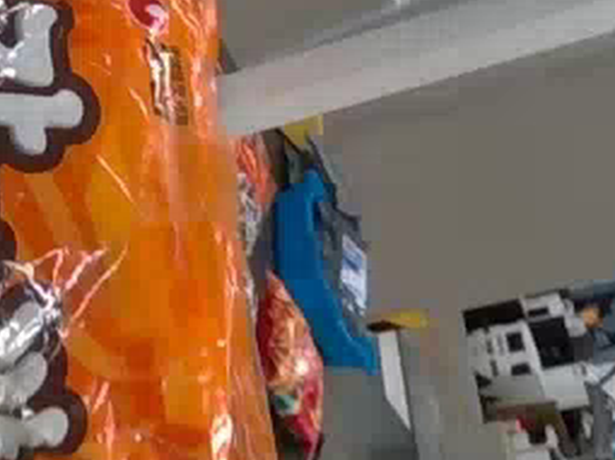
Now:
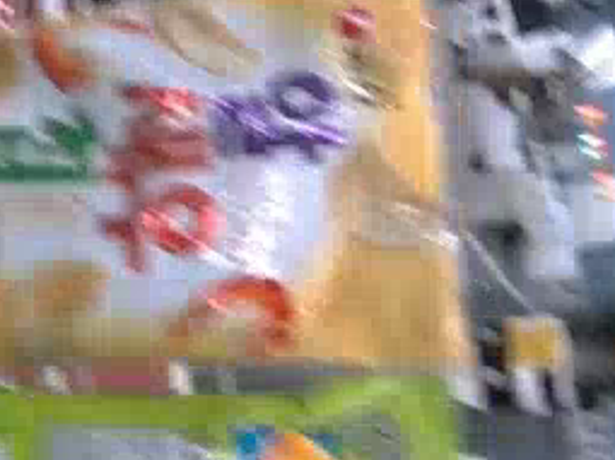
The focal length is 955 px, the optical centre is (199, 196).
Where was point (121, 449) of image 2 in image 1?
out of view
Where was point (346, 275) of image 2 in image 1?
out of view
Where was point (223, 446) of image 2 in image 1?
out of view
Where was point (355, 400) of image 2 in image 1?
out of view
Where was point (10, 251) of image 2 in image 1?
out of view
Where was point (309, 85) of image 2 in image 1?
out of view
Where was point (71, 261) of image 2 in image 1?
out of view
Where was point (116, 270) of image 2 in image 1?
out of view
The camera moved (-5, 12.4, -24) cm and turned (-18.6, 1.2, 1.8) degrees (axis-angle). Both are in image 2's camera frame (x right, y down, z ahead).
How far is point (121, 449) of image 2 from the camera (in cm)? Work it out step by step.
Same point in image 1: out of view, so can't triangulate
Depth ≈ 36.2 cm
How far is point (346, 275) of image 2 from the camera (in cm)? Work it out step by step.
Same point in image 1: out of view, so can't triangulate
Depth ≈ 39.6 cm
